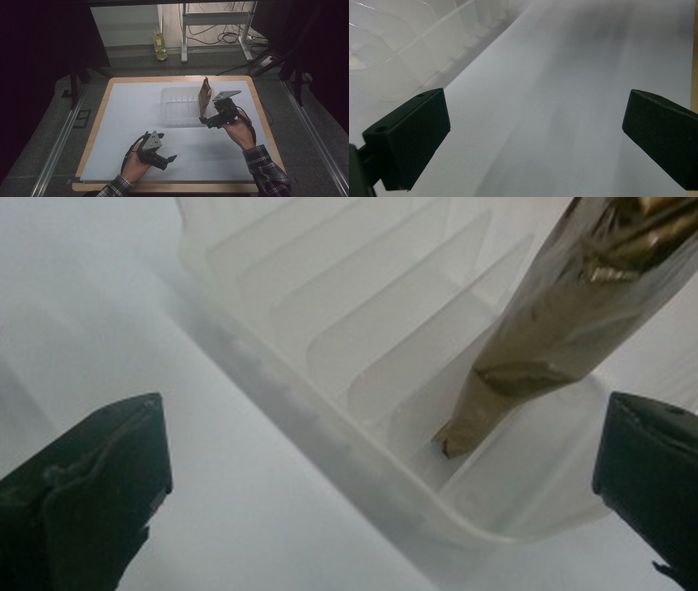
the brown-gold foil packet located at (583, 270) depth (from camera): 4 inches
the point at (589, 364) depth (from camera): 5 inches
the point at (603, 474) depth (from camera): 3 inches
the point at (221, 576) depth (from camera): 8 inches
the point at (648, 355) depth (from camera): 9 inches
